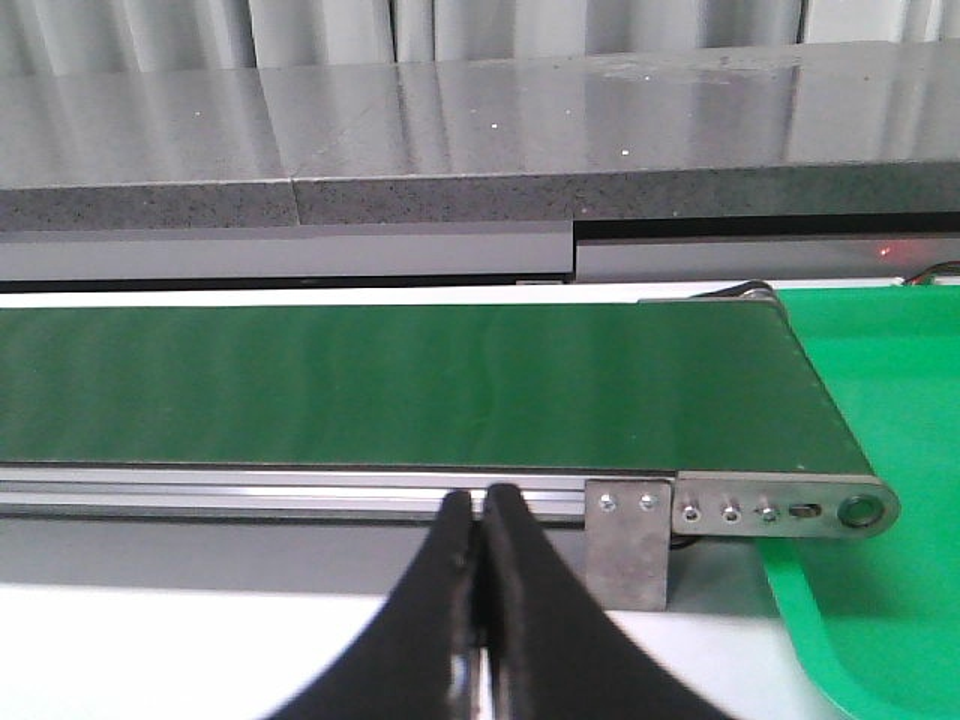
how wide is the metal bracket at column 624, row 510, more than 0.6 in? yes
